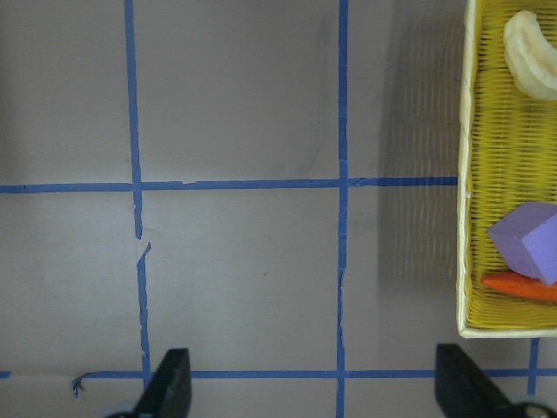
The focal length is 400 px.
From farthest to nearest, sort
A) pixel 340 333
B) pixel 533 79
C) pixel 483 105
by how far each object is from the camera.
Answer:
1. pixel 340 333
2. pixel 483 105
3. pixel 533 79

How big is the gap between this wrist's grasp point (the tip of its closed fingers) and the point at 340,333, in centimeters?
35.4

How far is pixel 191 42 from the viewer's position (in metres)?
0.46

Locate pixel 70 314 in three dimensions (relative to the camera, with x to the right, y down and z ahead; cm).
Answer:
(-26.0, 13.0, 50.2)

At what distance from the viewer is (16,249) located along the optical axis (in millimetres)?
493

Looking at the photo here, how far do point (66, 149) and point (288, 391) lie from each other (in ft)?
1.31

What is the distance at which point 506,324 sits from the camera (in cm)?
42.2

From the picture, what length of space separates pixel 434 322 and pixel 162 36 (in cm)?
46.4

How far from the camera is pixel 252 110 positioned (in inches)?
18.23

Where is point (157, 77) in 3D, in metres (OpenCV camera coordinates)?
(-0.139, -0.152, 0.461)

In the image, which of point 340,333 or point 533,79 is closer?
point 533,79

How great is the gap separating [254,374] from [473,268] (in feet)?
0.96

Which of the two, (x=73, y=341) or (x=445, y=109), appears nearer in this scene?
(x=445, y=109)

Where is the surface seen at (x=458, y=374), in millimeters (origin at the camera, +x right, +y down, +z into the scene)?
(56, 52, 127)

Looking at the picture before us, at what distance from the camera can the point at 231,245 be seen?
1.591 feet

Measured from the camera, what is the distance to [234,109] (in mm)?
463

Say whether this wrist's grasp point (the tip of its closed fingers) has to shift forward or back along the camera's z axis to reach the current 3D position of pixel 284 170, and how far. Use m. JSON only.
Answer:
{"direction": "forward", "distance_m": 0.311}

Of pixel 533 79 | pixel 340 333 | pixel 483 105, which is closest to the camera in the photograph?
pixel 533 79

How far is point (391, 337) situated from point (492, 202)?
19.9 cm

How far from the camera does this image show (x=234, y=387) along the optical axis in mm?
510

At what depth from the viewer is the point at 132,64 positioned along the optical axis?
46.0 cm

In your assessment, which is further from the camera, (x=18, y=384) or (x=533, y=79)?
(x=18, y=384)

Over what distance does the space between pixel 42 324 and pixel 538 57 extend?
641 mm

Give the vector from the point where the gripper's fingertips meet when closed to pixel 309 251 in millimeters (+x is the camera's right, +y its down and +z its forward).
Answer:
(23, -9, 323)

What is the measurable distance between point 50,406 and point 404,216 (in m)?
0.51

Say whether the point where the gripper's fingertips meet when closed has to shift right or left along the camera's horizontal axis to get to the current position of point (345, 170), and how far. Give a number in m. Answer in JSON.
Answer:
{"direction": "right", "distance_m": 0.065}

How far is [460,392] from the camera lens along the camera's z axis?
0.12 meters
